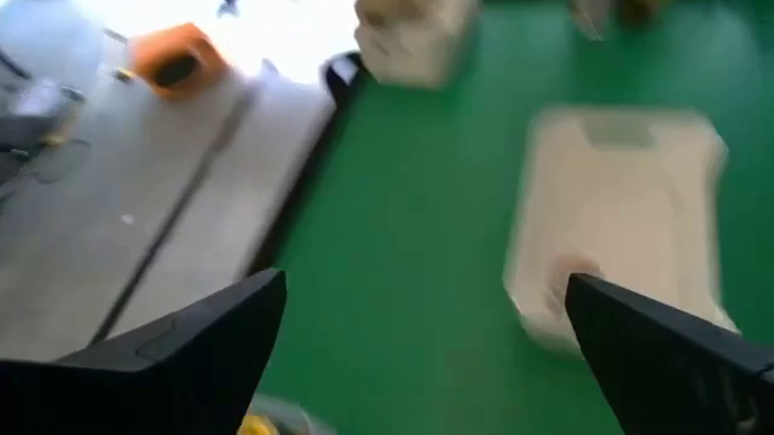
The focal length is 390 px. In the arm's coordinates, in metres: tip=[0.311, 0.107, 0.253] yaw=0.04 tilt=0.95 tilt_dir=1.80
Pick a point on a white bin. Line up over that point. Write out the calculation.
White bin: pixel (617, 218)
Where the gripper would land: (487, 412)
Error right in the picture: about 0.146 m
Error up in the picture: about 0.163 m
Picture right, in the arm's axes = (cos(yaw), sin(yaw)) = (cos(0.04), sin(0.04)) = (0.999, 0.040)
Picture up, in the arm's axes = (-sin(yaw), cos(yaw)) = (-0.040, 0.999)
Move = error right * picture right + error up * picture up = 0.146 * (0.999, 0.040) + 0.163 * (-0.040, 0.999) = (0.139, 0.169) m
Target = tip + move = (0.311, 0.107) + (0.139, 0.169) = (0.450, 0.276) m
Distance to move = sqrt(0.139^2 + 0.169^2) = 0.219 m
Lined up before the move (within 0.02 m)? 0.219 >= 0.02, so no
